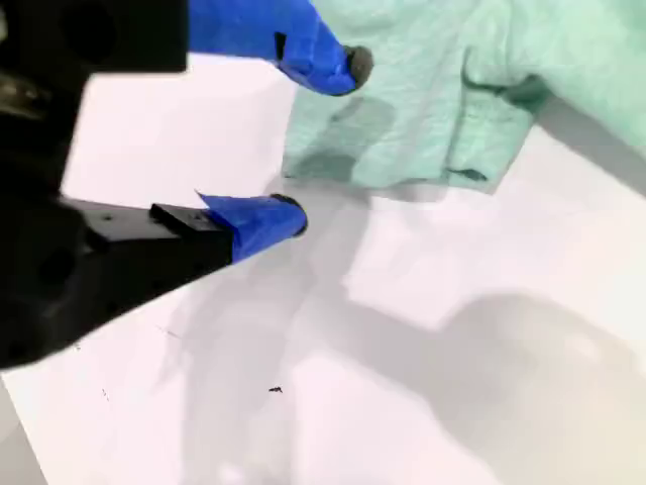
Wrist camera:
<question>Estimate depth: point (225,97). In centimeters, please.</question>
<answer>16.6cm</answer>
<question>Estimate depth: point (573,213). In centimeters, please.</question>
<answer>9.4cm</answer>
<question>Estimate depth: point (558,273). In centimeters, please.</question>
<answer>9.4cm</answer>
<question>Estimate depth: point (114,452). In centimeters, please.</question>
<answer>18.4cm</answer>
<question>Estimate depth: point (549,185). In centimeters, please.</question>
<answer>9.7cm</answer>
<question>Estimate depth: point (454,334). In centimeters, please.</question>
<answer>10.6cm</answer>
